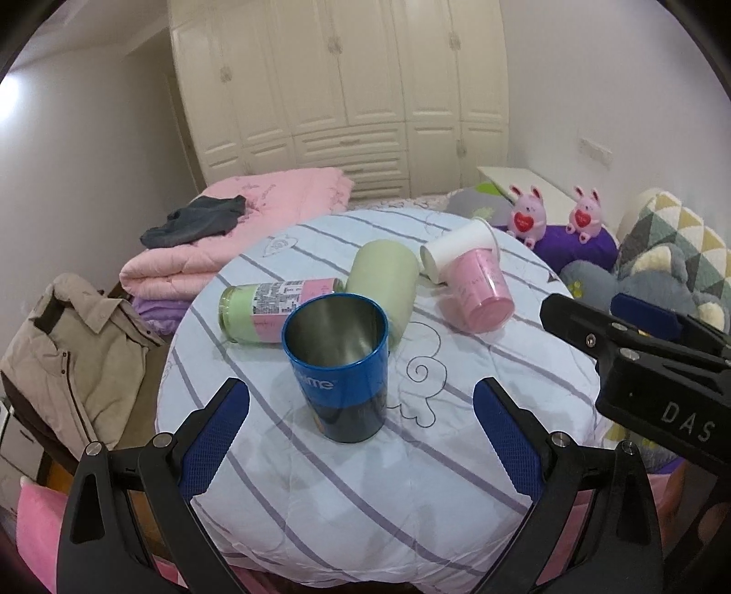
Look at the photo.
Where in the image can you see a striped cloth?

(x=411, y=480)

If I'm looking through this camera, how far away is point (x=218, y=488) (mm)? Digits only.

181

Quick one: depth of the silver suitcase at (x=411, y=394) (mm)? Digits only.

no silver suitcase in this image

